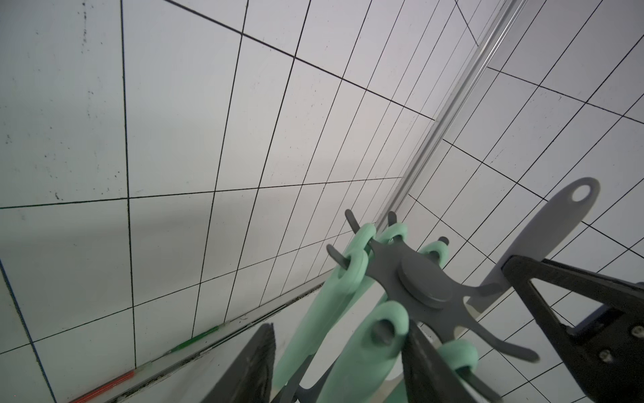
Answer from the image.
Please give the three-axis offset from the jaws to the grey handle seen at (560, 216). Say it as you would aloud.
Right: fifteen centimetres; up: one centimetre; forward: seven centimetres.
